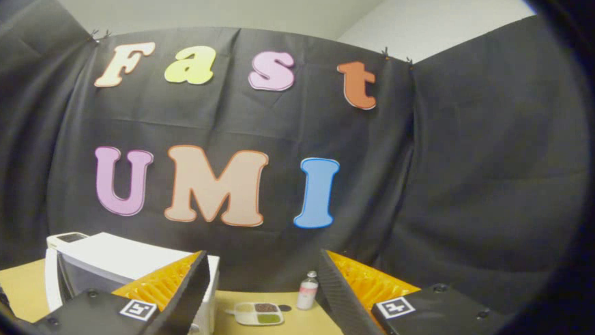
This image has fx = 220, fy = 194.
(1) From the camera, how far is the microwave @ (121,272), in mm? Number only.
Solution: 302
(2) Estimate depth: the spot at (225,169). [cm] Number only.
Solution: 75.0
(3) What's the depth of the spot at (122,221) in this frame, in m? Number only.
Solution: 0.613
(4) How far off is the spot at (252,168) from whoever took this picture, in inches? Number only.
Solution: 30.5
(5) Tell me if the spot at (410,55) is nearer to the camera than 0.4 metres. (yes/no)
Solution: no
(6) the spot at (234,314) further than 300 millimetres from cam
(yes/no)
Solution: yes
